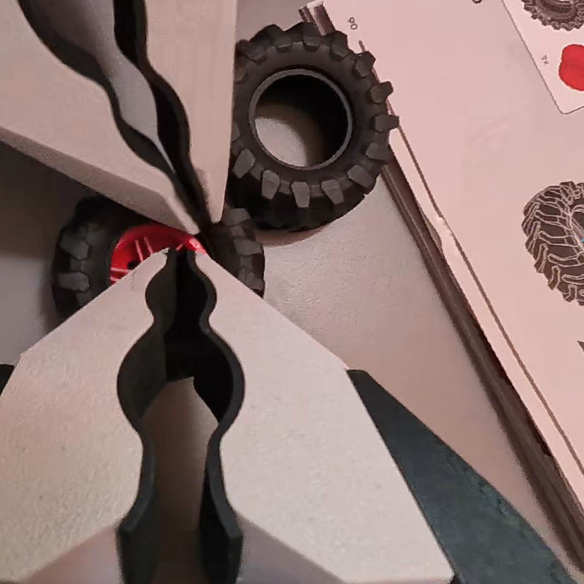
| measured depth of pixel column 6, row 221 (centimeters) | 16 |
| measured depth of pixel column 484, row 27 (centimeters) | 21 |
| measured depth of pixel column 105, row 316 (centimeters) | 10 |
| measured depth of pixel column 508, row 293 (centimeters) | 19 |
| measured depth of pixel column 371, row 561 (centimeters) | 7 |
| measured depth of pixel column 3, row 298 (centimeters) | 15 |
